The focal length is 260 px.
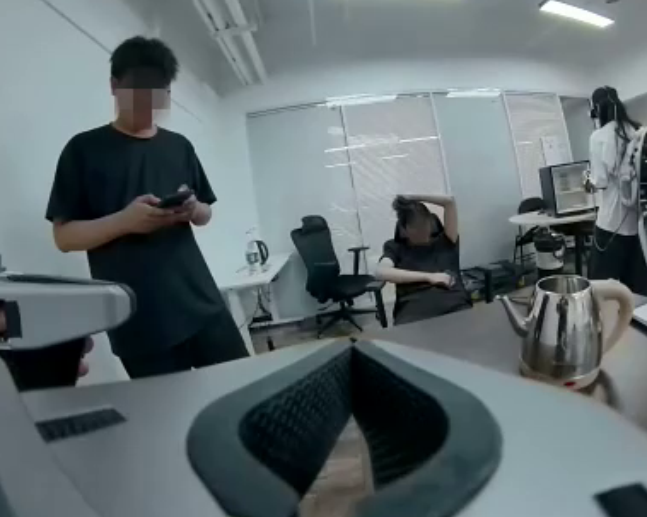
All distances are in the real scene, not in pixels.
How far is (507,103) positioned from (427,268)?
117.48 inches

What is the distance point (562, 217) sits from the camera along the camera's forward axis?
5.715ft

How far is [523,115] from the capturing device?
2.525 meters

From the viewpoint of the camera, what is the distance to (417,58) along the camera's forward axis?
2.462m

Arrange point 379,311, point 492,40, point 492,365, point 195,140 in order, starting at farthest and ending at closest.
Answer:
point 492,40, point 195,140, point 379,311, point 492,365

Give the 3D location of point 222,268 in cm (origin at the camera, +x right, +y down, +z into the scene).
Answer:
(-87.1, 10.0, 221.9)

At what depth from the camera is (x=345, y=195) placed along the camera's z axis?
278.0cm

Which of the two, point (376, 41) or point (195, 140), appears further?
point (376, 41)

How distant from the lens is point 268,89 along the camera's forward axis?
8.440 feet

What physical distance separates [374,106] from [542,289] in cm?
287.2

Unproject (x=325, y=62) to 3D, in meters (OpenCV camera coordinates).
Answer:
(-0.040, -2.282, 2.504)

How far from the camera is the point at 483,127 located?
101.86 inches

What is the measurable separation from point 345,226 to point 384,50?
7.350 feet

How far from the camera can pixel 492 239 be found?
2.811 metres

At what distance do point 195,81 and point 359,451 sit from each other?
9.222ft

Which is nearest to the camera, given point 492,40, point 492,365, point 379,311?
point 492,365

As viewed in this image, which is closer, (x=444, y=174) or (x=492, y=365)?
(x=492, y=365)

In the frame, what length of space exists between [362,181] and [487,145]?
170.2 centimetres

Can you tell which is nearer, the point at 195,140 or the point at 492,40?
the point at 195,140

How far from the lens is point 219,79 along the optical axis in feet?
8.301

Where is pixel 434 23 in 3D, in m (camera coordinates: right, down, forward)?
(1.383, -3.055, 2.318)

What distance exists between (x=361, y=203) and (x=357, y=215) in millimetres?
140

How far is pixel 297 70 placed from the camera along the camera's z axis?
2.529m
